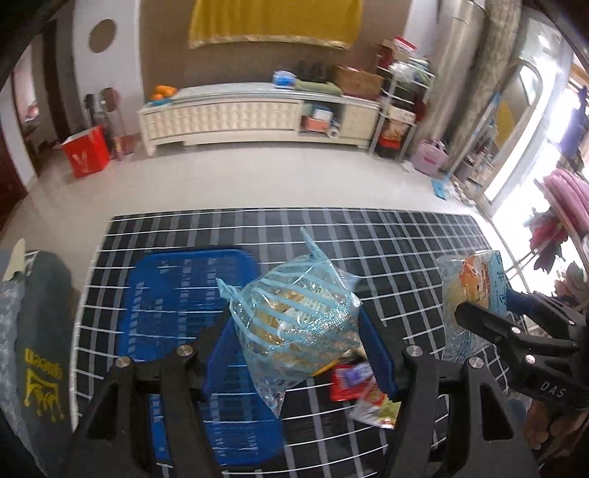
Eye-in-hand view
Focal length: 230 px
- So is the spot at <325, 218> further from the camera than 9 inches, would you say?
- Yes.
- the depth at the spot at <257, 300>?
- 4.1 inches.
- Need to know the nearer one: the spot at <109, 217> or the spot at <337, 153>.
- The spot at <109, 217>.
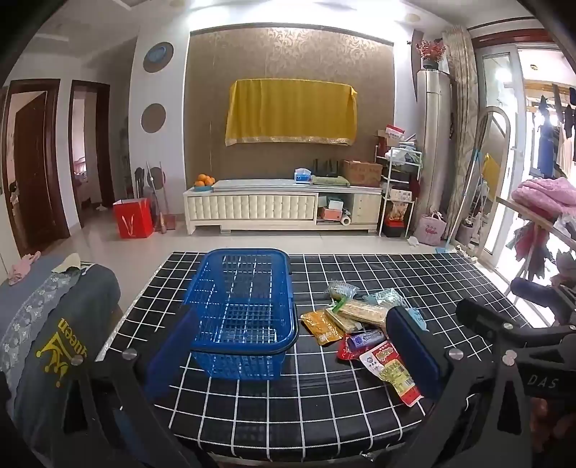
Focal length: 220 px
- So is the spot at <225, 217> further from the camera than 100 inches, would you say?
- No.
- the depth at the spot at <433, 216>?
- 68.5 inches.
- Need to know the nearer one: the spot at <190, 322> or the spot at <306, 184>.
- The spot at <190, 322>.
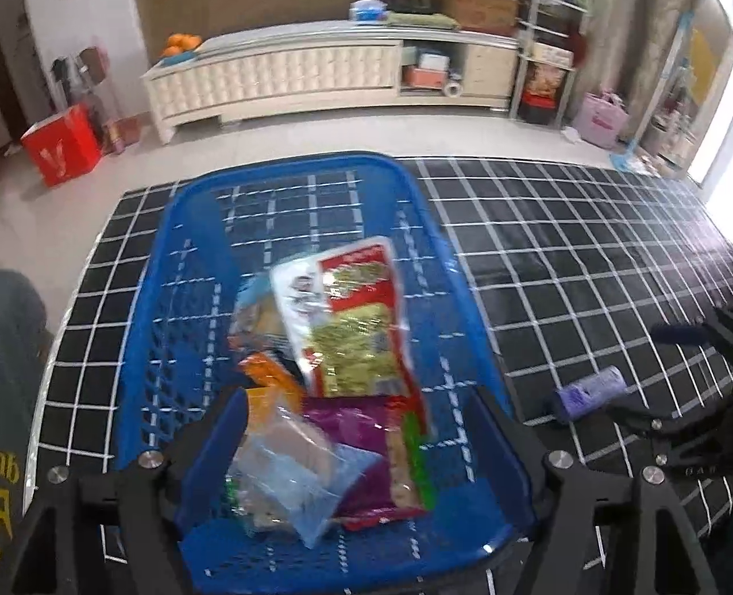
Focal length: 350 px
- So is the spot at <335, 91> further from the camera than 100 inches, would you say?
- No.
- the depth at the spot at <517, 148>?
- 53.1 inches.
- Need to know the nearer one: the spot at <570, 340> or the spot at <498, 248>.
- The spot at <570, 340>.
